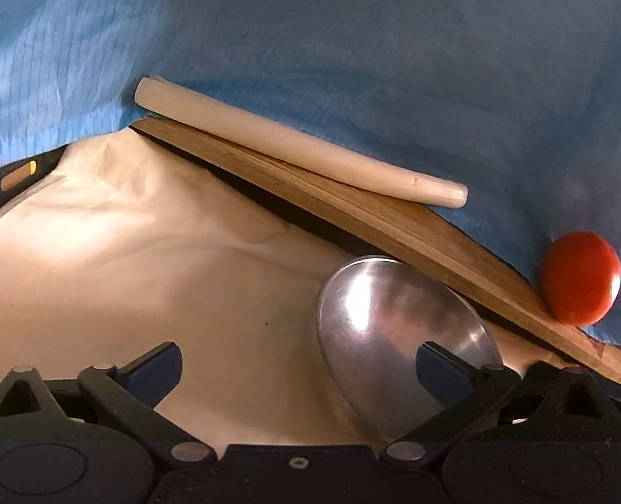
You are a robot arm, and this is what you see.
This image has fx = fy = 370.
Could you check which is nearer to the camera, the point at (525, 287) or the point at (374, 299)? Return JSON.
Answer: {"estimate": "point at (374, 299)"}
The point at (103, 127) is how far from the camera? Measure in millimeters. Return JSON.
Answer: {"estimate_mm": 190}
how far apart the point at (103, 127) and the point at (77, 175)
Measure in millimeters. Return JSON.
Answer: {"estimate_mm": 42}
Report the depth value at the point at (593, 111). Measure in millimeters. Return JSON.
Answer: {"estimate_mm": 190}
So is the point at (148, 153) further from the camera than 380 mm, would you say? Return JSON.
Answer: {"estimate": false}
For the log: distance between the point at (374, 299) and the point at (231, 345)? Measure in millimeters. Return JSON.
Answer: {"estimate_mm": 83}
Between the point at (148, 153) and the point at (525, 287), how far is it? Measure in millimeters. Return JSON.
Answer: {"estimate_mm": 279}
